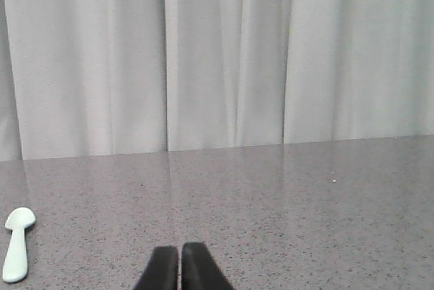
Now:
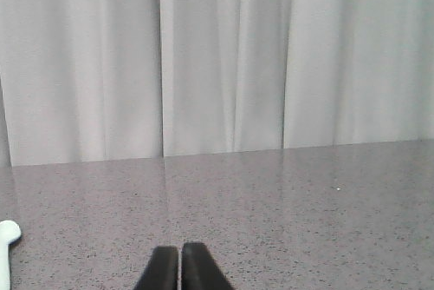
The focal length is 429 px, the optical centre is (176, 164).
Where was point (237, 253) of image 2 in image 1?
[236, 237]
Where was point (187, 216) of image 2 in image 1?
[190, 205]
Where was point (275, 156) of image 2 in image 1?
[275, 151]
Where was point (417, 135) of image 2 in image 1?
[414, 132]
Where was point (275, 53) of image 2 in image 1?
[276, 52]
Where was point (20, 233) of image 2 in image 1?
[34, 219]
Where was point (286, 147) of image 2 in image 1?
[286, 142]
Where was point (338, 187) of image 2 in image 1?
[334, 179]
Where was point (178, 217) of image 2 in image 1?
[181, 206]
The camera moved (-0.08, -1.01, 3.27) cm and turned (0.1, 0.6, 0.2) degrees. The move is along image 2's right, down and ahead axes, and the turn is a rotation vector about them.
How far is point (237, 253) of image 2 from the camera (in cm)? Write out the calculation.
In image 1: (236, 237)
Lens distortion: small
Without the rotation = (236, 237) rotated by (-0.1, -0.6, -0.2) degrees = (232, 237)
Parallax in y = 237 - 253 = -16 px
Pixels from centre = 237 - 164 = 73 px
Depth = (focal length · move down - pixels from centre · move ahead) / parallax = (429 · (-1.01) - 73 · 3.27) / (-16) = (-433.29 - 238.71) / (-16) = -672 / (-16) = 42.0 cm
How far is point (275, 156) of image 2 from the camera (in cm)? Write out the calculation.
In image 1: (275, 151)
Lens distortion: small
Without the rotation = (275, 151) rotated by (-0.1, -0.6, -0.2) degrees = (270, 151)
Parallax in x = 270 - 275 = -5 px, too small to triangulate
Estimated depth ≈ 76.9 cm
